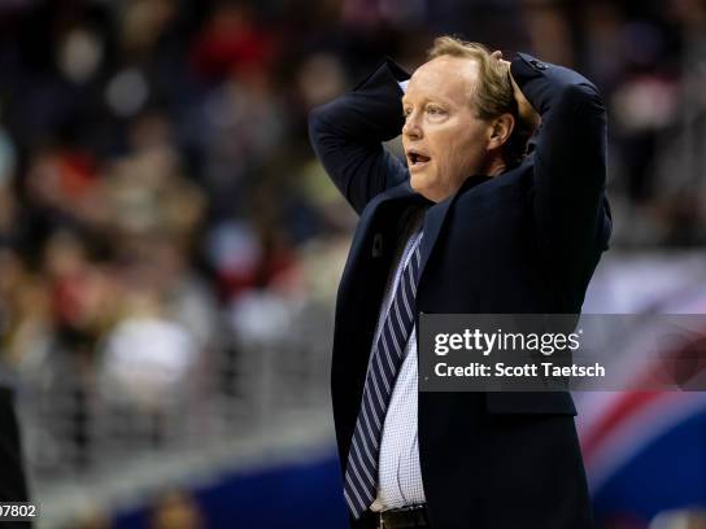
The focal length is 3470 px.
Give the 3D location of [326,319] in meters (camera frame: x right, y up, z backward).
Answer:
(-0.15, -0.30, -18.92)

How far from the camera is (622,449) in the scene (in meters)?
17.6

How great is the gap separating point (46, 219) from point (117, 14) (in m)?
4.44

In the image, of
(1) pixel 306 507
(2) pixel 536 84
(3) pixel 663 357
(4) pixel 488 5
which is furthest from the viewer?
(4) pixel 488 5

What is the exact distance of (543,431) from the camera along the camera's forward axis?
23.9ft

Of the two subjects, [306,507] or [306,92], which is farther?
[306,92]

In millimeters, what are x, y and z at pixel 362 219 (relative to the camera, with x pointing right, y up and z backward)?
(23, 104, -8047)

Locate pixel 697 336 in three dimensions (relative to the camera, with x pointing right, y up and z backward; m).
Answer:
(0.94, -0.20, -9.43)

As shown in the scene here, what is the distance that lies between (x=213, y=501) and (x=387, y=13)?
691cm

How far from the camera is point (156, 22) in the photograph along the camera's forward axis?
1032 inches

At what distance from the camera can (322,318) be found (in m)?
19.0

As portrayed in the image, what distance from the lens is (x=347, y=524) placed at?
1706 cm

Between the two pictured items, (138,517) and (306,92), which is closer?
(138,517)

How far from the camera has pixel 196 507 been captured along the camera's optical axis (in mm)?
18811

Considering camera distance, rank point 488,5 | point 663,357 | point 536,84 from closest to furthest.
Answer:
point 536,84
point 663,357
point 488,5

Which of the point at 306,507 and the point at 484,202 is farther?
the point at 306,507

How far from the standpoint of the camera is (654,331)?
48.1 ft

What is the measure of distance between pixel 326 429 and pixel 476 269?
1148 cm

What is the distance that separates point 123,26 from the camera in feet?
86.8

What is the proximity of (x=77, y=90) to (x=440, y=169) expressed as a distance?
1798 centimetres

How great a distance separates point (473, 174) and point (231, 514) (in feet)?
35.5

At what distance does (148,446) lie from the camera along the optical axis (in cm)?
1961

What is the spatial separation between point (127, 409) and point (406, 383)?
1211cm
